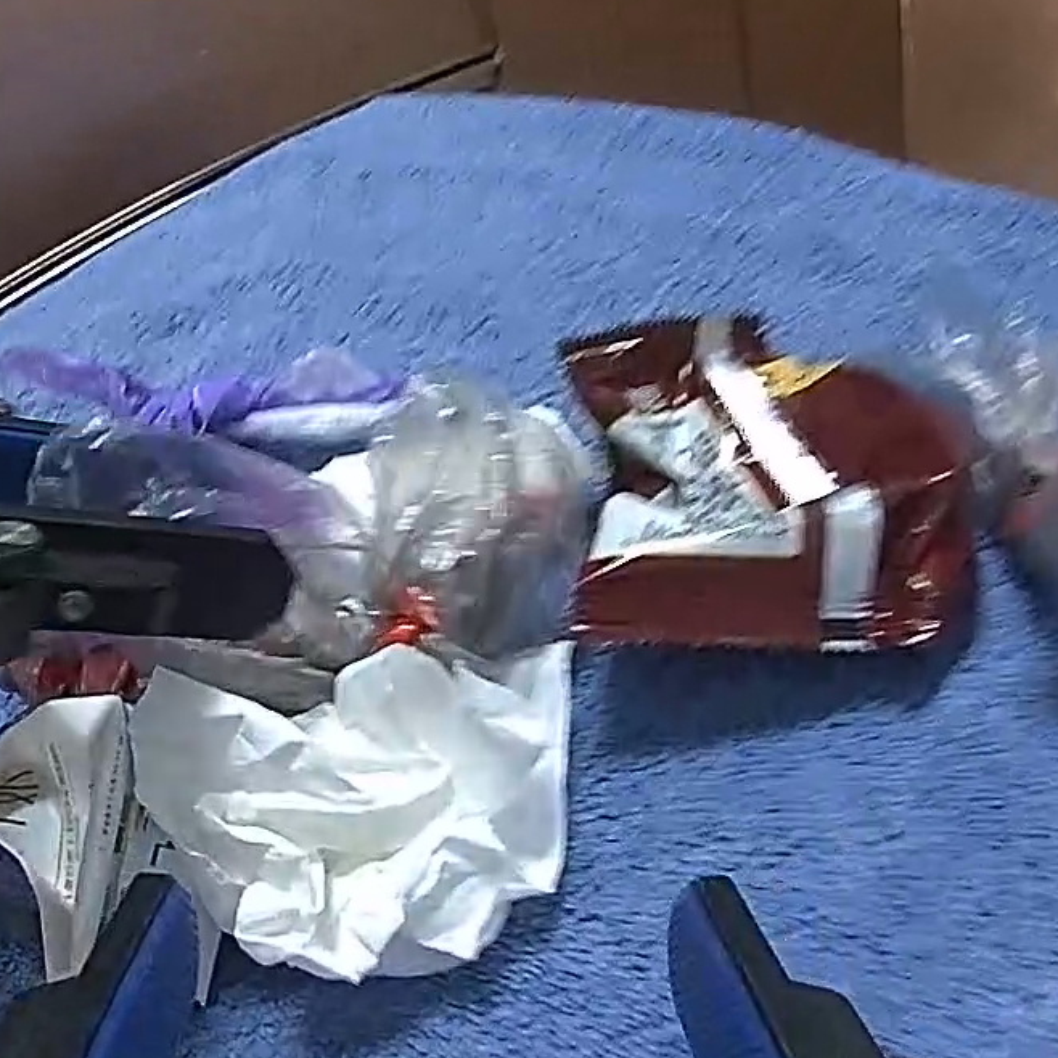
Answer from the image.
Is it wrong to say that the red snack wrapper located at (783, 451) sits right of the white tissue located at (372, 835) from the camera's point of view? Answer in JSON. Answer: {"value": "no"}
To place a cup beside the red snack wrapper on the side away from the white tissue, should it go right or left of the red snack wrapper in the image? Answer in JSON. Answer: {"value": "right"}
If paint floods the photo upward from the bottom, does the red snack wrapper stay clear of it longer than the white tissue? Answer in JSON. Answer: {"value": "yes"}
